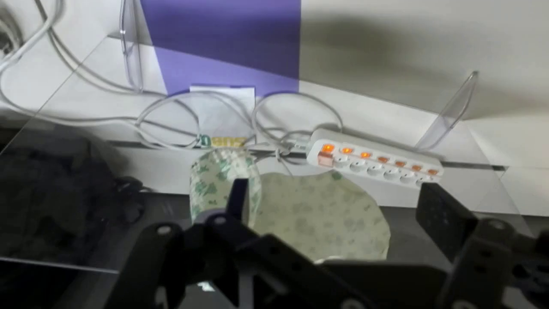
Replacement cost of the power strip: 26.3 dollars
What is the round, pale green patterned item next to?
The power strip
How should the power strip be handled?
Keep it dry and don't tug its cord
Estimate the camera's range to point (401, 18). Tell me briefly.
The camera is 20.2 in from point (401, 18).
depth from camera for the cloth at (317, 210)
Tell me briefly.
About 15.2 in.
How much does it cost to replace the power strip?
26.3 dollars
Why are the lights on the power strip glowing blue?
They aren't blue; the glowing lights are orange.
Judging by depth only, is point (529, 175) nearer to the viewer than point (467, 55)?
no
